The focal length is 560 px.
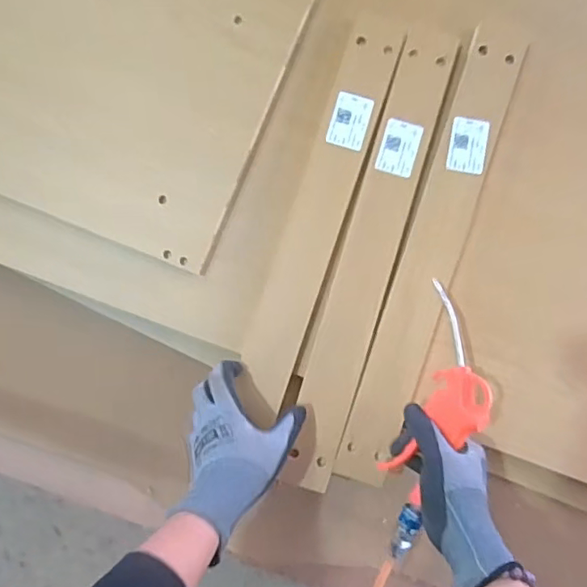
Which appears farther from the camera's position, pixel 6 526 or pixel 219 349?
pixel 6 526

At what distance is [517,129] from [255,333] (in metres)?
0.376

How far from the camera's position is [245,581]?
4.034ft

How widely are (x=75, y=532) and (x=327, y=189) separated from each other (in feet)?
3.347

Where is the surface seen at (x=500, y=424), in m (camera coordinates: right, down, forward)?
(0.236, 0.150, 0.640)

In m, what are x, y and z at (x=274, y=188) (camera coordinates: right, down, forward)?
(-0.022, -0.120, 0.641)

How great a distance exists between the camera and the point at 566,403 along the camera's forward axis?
0.668 metres

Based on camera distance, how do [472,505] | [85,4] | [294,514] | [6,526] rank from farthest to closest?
[6,526] → [294,514] → [85,4] → [472,505]

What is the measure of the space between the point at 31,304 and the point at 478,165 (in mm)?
564

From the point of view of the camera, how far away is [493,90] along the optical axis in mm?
632

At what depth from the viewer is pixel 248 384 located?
0.621 meters

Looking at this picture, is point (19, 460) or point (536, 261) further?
point (19, 460)

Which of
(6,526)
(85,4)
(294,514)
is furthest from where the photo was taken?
(6,526)

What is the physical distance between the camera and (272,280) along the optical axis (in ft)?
2.101

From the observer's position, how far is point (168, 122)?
0.629 meters

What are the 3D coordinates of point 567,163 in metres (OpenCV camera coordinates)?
(0.319, -0.151, 0.655)

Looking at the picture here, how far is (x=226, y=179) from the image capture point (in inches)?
25.25

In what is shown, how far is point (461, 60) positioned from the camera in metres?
0.634

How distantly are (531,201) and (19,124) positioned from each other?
0.590 meters

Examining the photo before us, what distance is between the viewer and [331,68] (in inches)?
25.11

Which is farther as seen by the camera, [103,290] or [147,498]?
[147,498]

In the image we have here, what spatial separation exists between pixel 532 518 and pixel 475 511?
264 mm

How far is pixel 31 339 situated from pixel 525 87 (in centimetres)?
66.9
